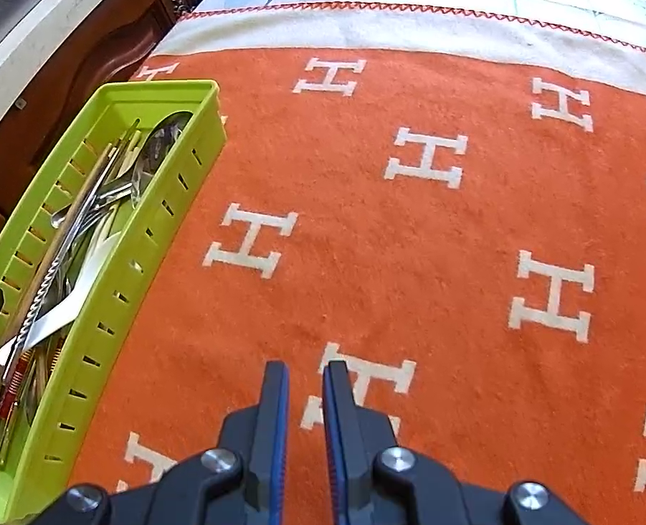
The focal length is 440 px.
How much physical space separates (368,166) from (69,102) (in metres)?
0.345

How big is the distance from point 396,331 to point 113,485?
0.568ft

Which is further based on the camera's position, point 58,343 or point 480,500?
point 58,343

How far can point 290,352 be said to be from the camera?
0.713 ft

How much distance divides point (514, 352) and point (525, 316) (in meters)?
0.019

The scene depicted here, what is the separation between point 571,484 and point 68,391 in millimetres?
253

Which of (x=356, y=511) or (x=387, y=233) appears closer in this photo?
(x=356, y=511)

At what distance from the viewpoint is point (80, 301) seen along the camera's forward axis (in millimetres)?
238

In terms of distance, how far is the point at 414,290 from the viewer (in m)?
0.222

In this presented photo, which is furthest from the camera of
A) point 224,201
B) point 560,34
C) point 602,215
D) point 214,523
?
point 560,34

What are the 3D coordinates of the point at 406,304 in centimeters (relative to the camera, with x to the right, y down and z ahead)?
(4.2, 2.1, 21.9)

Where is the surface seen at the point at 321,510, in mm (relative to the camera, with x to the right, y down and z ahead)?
(0, 113, 178)

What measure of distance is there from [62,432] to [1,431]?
7.8cm

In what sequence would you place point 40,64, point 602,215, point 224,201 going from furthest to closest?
point 40,64 > point 224,201 > point 602,215

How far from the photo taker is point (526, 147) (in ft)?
0.822

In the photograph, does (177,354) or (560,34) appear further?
(560,34)

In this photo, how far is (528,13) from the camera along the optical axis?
1.055ft

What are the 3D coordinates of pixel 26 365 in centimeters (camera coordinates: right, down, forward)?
(-19.0, 6.7, 23.1)

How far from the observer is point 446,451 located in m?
0.181

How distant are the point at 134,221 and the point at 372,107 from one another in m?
0.173

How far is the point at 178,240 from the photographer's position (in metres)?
0.264

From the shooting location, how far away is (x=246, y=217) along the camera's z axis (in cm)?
26.1

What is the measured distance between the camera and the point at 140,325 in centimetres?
24.0
